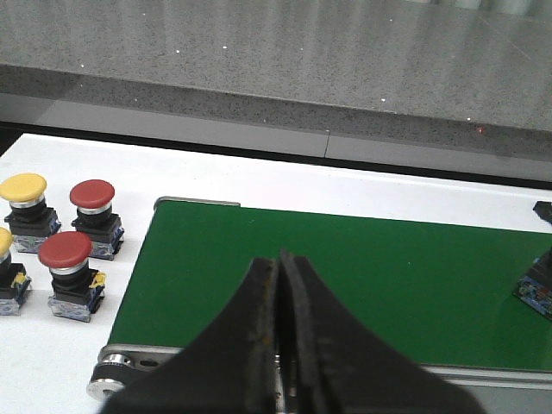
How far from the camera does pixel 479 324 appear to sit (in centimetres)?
32.1

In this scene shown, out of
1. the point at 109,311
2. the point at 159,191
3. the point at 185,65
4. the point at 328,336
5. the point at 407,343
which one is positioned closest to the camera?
the point at 328,336

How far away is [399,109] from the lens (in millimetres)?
546

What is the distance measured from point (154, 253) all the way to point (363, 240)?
181 mm

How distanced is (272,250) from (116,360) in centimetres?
14.5

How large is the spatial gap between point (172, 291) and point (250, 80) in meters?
0.338

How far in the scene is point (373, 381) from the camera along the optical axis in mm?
60

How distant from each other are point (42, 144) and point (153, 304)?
36.8 centimetres

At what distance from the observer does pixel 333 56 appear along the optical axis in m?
0.678

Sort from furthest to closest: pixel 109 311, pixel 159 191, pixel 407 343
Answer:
pixel 159 191 > pixel 109 311 > pixel 407 343

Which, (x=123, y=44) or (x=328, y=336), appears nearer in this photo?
(x=328, y=336)

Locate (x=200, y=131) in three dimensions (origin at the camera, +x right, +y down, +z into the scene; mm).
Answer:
(-104, -77, 579)

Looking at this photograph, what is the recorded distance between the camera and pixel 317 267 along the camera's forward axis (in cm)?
35.2

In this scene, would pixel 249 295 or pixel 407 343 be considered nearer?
pixel 249 295

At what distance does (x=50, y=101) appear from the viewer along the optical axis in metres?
0.561

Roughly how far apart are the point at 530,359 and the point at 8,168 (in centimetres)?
56.9

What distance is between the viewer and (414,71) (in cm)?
66.2

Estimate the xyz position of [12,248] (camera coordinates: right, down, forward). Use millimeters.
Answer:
(-259, 60, 418)

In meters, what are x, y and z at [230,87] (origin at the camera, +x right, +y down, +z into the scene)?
(-0.059, -0.129, 0.545)

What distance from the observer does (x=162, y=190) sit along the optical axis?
1.696ft

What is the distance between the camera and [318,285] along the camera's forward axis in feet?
0.326

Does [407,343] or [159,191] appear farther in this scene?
[159,191]

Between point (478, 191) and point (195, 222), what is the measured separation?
1.344ft
